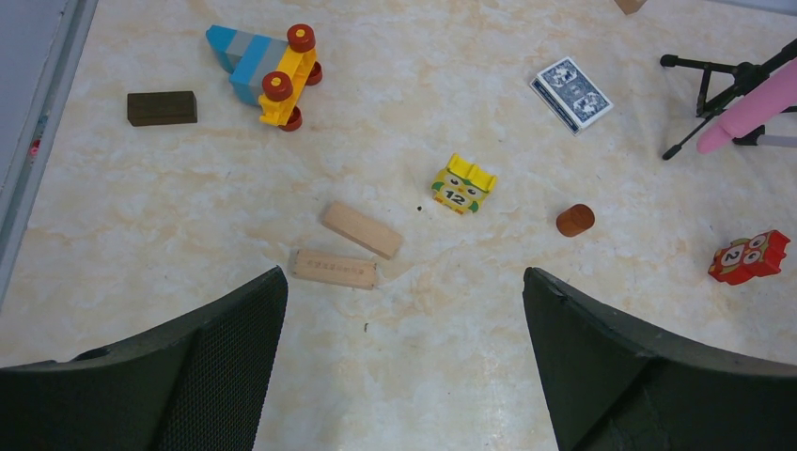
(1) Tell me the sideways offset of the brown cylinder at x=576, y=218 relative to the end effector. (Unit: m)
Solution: 0.181 meters right
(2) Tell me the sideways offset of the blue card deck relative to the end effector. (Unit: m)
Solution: 0.211 meters right
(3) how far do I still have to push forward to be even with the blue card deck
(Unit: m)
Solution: 0.359 meters
